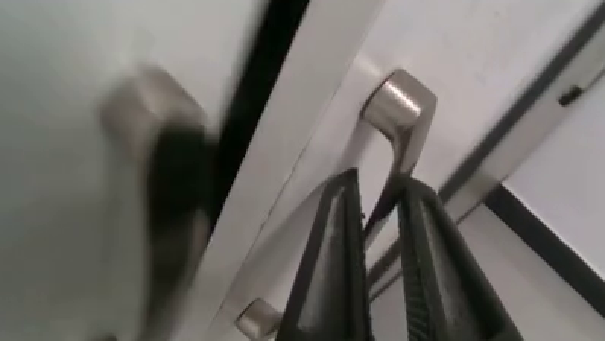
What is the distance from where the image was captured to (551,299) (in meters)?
1.277

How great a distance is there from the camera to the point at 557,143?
1.228 m

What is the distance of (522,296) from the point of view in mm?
1247

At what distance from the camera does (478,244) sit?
1301 mm

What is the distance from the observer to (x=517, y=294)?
1.243m

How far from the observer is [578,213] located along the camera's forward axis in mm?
1248

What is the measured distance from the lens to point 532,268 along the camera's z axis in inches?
52.12
